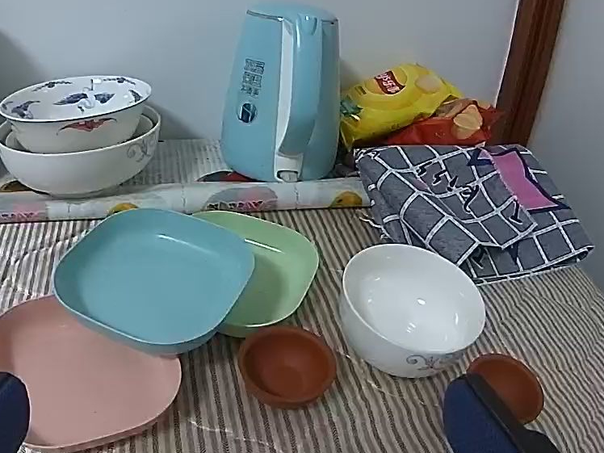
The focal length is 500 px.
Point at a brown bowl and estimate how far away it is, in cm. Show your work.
Position in the image: (287, 364)
Endpoints: (238, 366), (335, 366)
Apparent size = 335 - 238 = 97 px
Real size ≈ 7.3 cm
Depth = focal length × real size / apparent size = 500 × 7.3 / 97 = 37.6 cm
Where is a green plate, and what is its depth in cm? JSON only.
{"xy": [287, 258], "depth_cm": 48.0}
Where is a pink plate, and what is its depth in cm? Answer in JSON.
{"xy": [94, 389], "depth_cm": 34.8}
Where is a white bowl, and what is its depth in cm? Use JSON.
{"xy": [408, 309], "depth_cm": 42.0}
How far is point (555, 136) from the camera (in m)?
0.685
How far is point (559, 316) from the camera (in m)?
0.449
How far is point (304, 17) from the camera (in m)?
0.463
